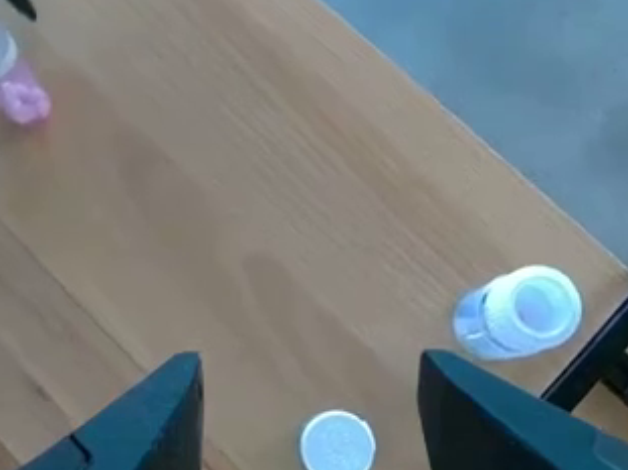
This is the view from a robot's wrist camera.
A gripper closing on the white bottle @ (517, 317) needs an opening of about 31 mm.
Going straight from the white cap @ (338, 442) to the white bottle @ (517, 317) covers 83 mm.
